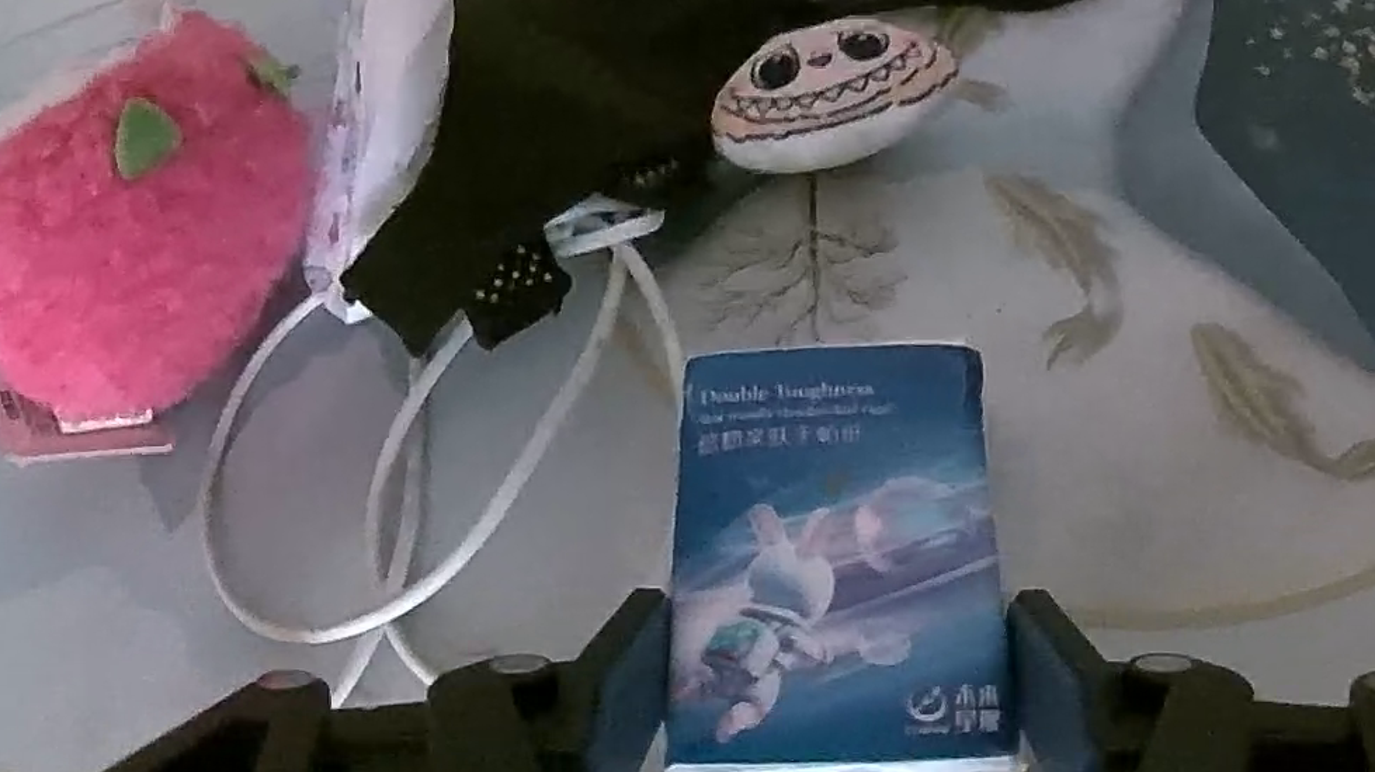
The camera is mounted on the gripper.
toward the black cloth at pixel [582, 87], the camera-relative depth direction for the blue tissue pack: farther
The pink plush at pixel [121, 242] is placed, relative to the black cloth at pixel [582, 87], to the left in this shot.
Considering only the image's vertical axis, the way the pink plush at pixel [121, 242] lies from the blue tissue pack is up.
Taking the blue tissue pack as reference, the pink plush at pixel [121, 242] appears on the left side in the photo.
